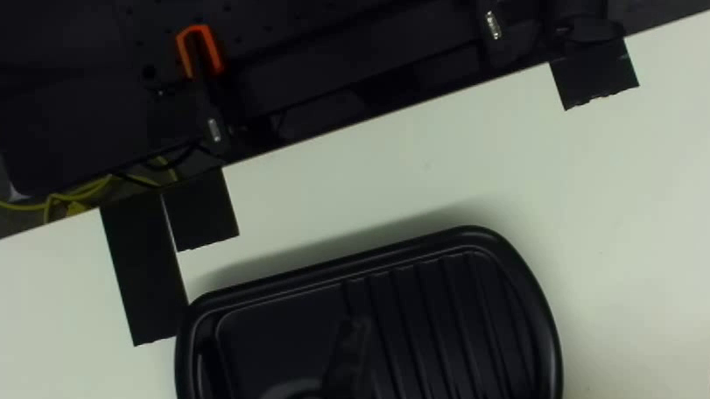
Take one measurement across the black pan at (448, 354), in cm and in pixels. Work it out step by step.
Physical size ≈ 25.0 cm
Edge pixels: (204, 294), (561, 363)
Size in pixels = √((561 − 204)² + (363 − 294)²) = 364 px
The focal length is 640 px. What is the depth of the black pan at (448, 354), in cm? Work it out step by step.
Depth = focal length × physical size / size in pixels = 640 × 25.0 / 364 = 44.0 cm
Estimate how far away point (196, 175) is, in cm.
47.8
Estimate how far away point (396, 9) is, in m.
0.493
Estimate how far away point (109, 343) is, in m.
0.488
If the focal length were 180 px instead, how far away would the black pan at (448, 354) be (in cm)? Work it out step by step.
Depth = focal length × physical size / size in pixels = 180 × 25.0 / 364 = 12.4 cm
